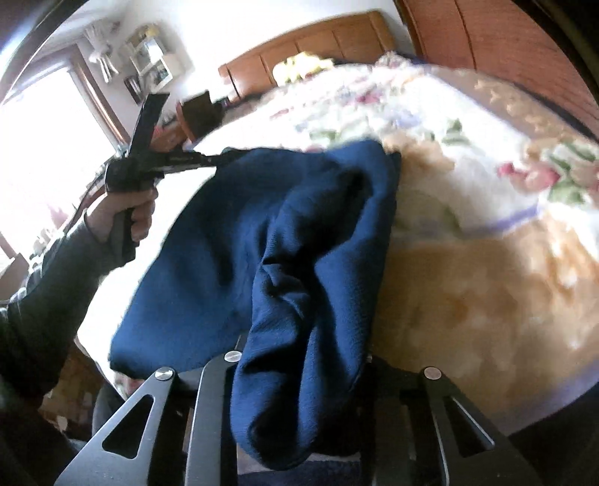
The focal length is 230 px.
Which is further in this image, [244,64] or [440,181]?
[244,64]

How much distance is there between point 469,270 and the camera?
140 millimetres

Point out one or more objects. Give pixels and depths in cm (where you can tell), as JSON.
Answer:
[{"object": "bright window", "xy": [45, 157]}, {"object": "garment", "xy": [292, 243]}, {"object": "floral blanket", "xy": [468, 131], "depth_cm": 25.1}]

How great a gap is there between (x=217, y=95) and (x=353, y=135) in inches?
76.74

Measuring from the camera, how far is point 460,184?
0.20 meters

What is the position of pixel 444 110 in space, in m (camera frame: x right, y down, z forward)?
(0.284, -0.282, 0.315)

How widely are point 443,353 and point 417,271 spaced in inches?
2.62

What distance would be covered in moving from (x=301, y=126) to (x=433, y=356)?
2.016 feet

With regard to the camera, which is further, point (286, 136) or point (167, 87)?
point (167, 87)

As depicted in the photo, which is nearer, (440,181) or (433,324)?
(433,324)

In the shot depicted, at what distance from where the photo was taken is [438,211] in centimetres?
19.2

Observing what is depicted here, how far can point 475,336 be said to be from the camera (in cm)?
10.9

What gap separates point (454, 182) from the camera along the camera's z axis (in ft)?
0.68

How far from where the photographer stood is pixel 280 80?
1401 millimetres

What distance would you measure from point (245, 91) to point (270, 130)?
139.1 centimetres

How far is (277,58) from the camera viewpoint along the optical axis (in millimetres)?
1339

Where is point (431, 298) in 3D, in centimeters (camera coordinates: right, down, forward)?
(9.3, 3.1, 14.0)

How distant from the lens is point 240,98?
161.4 centimetres
